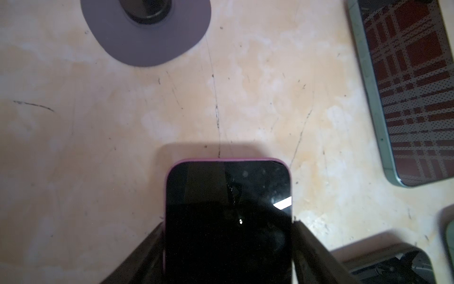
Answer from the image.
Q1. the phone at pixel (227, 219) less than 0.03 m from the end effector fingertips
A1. yes

